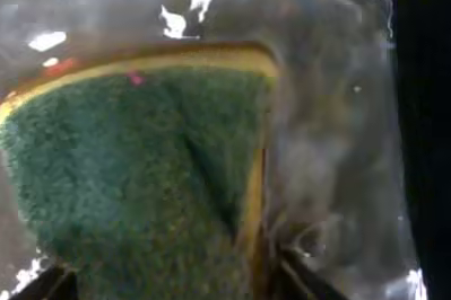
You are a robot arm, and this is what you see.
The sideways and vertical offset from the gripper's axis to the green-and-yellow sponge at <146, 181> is 0.3 inches to the left and 1.2 inches up.
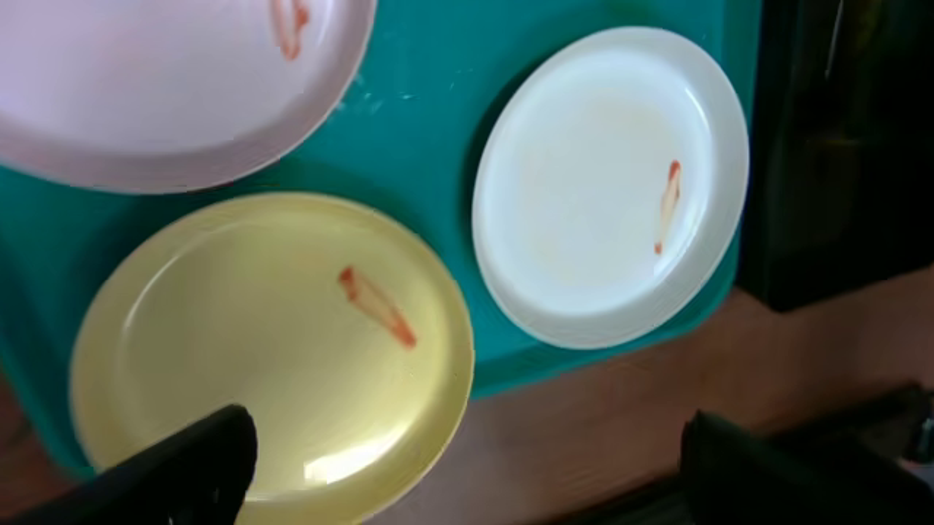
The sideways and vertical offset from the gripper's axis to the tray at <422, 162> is 1.0 inches to the left and 0.3 inches up.
